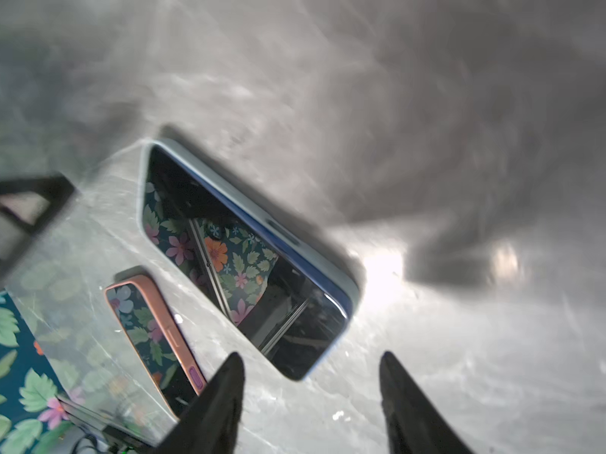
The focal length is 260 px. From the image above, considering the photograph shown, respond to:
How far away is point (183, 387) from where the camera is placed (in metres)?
0.241

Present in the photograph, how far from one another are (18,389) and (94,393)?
0.253 m

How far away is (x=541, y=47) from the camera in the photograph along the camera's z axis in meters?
0.073

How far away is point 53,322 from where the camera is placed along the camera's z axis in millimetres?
397

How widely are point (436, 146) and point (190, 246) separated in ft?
0.473

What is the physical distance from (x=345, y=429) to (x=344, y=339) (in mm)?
71

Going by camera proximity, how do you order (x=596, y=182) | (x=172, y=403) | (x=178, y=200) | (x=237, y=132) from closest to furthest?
(x=596, y=182) < (x=237, y=132) < (x=178, y=200) < (x=172, y=403)

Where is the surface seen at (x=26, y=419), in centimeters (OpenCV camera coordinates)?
(-55.0, 35.7, 52.8)

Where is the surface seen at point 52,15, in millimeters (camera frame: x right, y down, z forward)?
(-165, -130, 166)

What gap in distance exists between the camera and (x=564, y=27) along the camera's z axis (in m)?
0.070

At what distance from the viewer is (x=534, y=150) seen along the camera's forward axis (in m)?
0.082

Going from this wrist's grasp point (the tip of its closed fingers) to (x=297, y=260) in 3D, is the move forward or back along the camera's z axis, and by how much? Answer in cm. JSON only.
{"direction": "forward", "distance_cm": 3.0}

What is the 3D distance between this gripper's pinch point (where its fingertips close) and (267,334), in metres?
0.063

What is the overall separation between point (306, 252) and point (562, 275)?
10.0cm

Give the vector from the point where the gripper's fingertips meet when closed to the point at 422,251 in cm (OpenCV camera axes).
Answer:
(5.1, -3.8, 1.4)

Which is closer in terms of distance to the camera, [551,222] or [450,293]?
[551,222]

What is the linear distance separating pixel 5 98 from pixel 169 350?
10.21 inches

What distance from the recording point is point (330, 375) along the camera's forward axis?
0.162 metres

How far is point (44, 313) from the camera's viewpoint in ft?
1.317

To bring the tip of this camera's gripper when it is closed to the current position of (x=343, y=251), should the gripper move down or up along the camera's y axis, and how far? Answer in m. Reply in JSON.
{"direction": "up", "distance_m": 0.036}

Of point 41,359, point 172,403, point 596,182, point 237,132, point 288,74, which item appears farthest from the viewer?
point 41,359

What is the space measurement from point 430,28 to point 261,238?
0.105m

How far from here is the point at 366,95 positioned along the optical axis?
0.325 feet

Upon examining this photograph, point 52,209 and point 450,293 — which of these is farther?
point 52,209

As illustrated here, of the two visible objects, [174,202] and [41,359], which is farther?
[41,359]

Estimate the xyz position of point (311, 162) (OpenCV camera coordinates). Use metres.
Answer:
(0.004, -0.029, 0.119)

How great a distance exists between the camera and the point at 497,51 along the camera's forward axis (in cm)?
7.8
